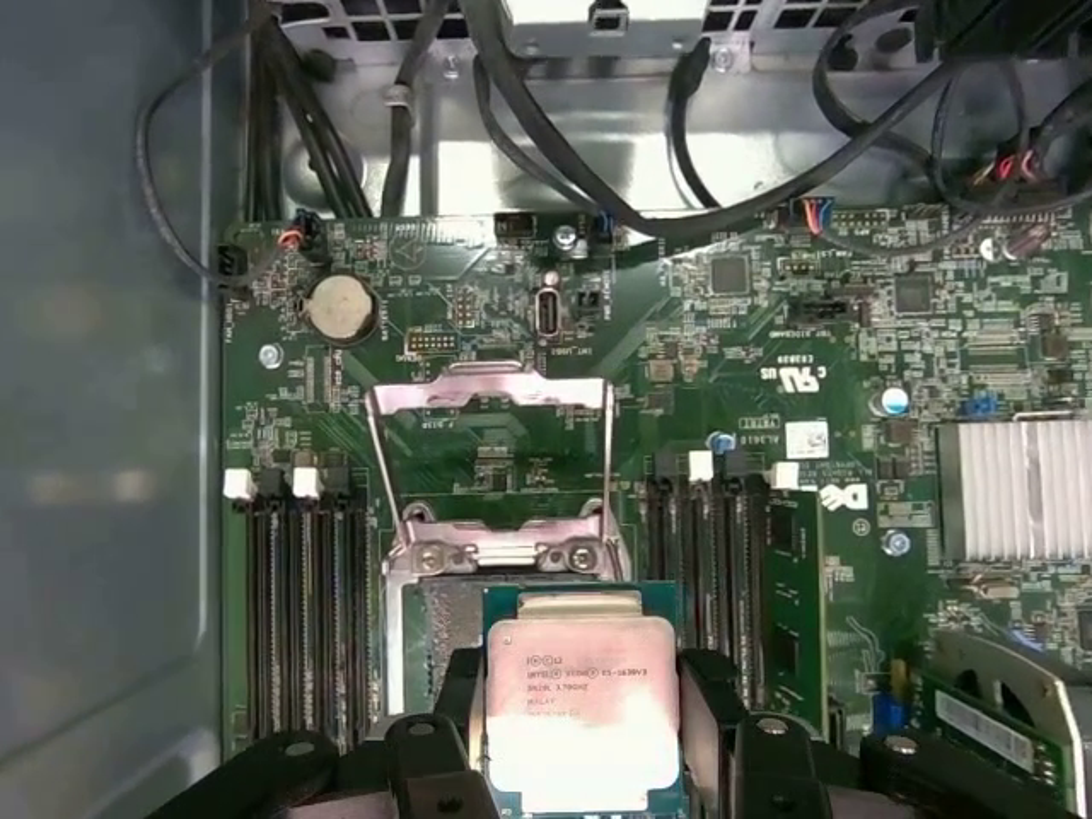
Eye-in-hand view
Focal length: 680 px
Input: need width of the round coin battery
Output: That'd be about 0.9 in.
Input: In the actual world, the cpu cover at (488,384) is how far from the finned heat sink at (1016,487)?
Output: My estimate is 6.4 in.
